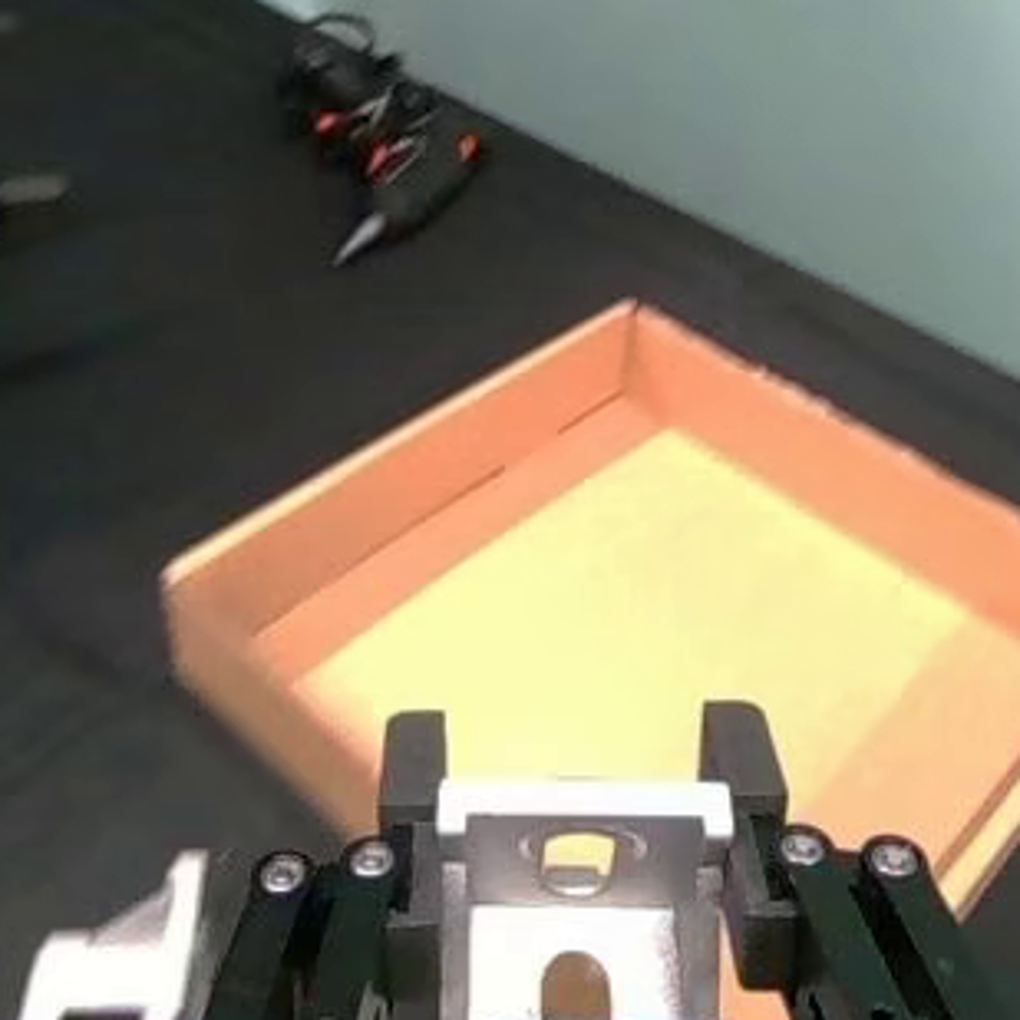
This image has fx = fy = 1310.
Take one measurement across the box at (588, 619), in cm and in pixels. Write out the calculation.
True size ≈ 20.4 cm
Opposite edges: (322, 473), (1008, 851)
Apparent size = √((1008 - 322)² + (851 - 473)²) = 783 px
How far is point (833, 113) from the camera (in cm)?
85.1
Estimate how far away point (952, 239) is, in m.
0.821
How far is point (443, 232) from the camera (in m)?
0.579
